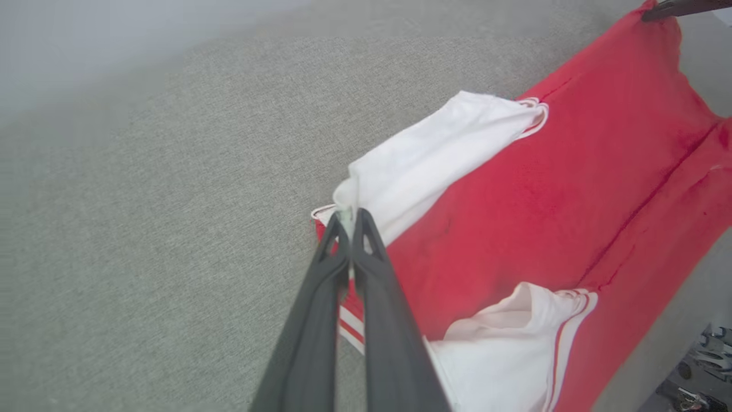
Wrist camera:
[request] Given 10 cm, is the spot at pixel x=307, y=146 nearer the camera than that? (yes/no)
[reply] No
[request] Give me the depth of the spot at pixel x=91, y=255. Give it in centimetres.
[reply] 20.4 cm
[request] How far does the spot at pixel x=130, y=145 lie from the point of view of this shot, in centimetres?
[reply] 24.4 cm
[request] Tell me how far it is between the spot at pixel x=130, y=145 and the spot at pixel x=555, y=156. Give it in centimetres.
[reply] 38.1 cm
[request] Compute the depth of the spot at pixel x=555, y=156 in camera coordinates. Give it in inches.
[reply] 9.8 in
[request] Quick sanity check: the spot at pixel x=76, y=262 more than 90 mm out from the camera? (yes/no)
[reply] Yes
